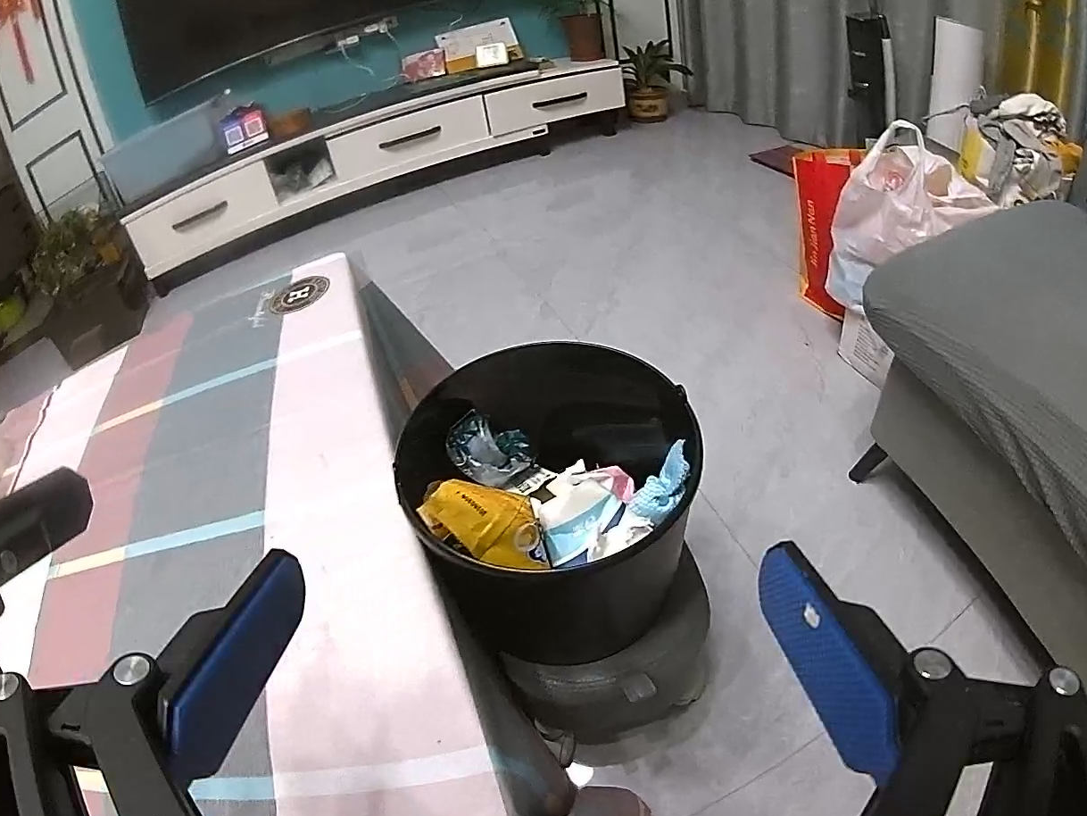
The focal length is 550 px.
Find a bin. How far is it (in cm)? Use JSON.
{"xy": [596, 404], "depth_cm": 47.6}
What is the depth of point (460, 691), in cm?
27.1
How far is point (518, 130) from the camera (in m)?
1.979
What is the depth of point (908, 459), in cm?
64.5
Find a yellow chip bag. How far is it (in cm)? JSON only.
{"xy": [492, 521], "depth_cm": 32.8}
